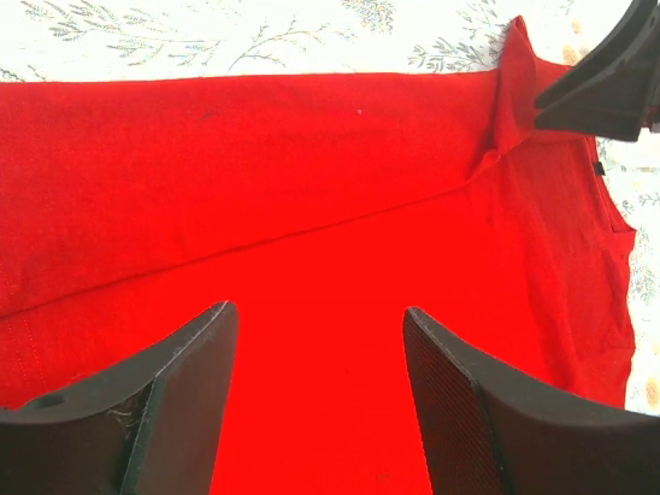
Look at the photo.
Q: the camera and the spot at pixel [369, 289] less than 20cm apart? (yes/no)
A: no
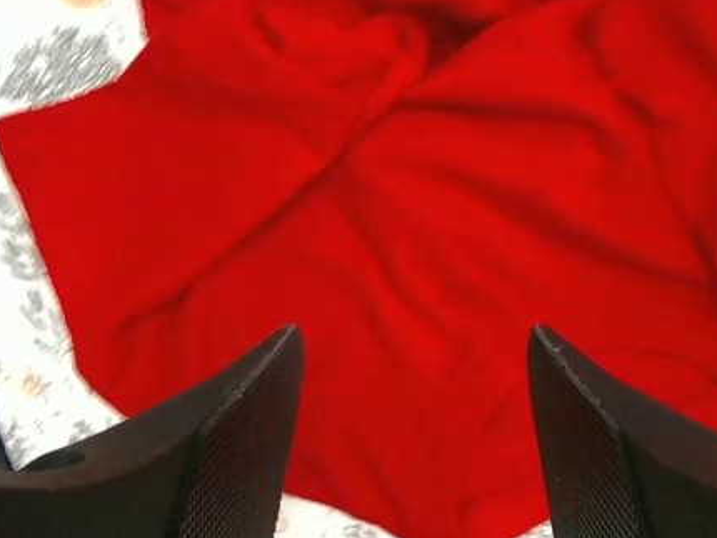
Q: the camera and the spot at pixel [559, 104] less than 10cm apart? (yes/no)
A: no
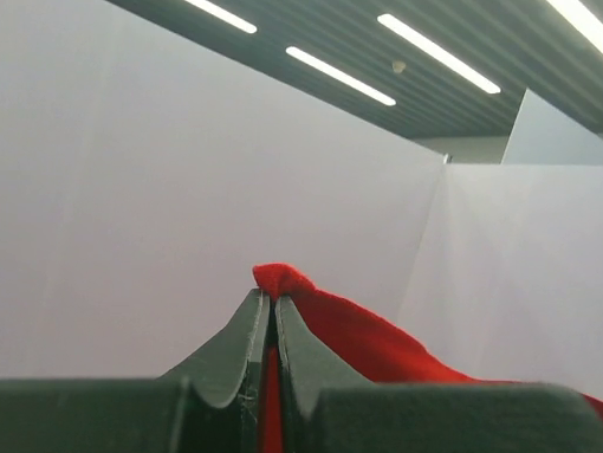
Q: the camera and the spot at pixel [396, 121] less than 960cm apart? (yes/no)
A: yes
